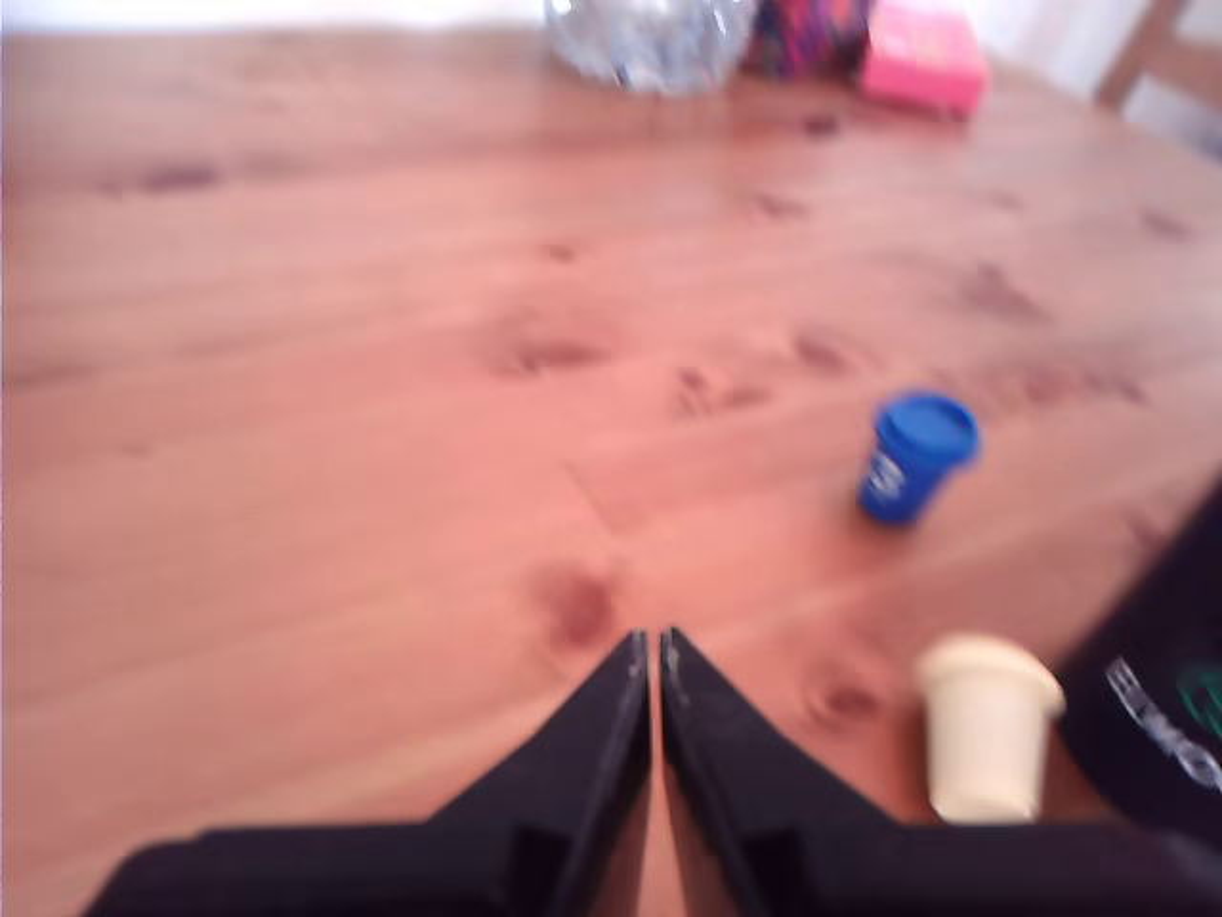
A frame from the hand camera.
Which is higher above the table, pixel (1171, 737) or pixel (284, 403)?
pixel (1171, 737)
